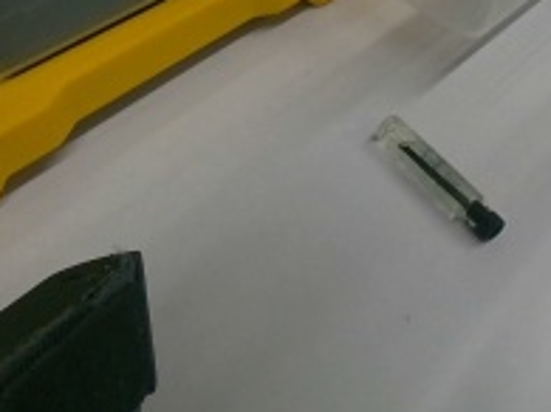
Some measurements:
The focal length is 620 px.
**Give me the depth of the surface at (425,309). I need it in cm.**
Looks like 16.4 centimetres.

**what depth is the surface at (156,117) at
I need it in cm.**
Maybe 21.0 centimetres.

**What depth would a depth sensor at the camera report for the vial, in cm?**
Maybe 18.5 centimetres.

